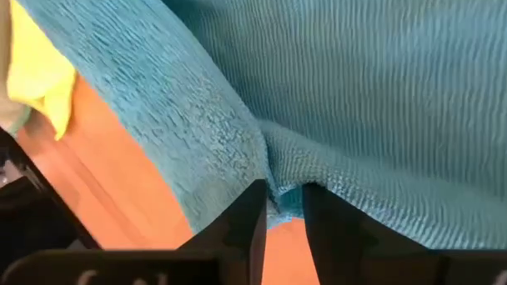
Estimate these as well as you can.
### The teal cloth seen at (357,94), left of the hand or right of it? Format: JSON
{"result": "right"}

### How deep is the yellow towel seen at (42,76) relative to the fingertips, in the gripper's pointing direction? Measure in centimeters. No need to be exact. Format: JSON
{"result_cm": 10}

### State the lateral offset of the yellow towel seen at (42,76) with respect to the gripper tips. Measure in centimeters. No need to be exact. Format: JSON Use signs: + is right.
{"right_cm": -17}

